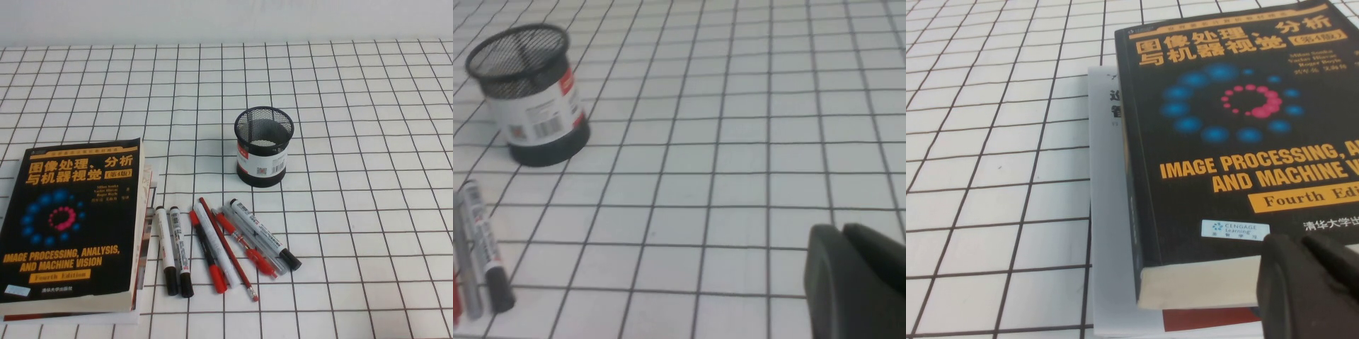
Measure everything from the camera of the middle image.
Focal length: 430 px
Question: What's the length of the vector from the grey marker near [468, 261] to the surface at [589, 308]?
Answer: About 114 millimetres.

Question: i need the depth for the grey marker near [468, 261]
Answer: About 340 millimetres.

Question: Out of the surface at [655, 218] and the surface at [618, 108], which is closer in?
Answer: The surface at [655, 218].

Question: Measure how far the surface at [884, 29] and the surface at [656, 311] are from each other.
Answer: About 431 millimetres.

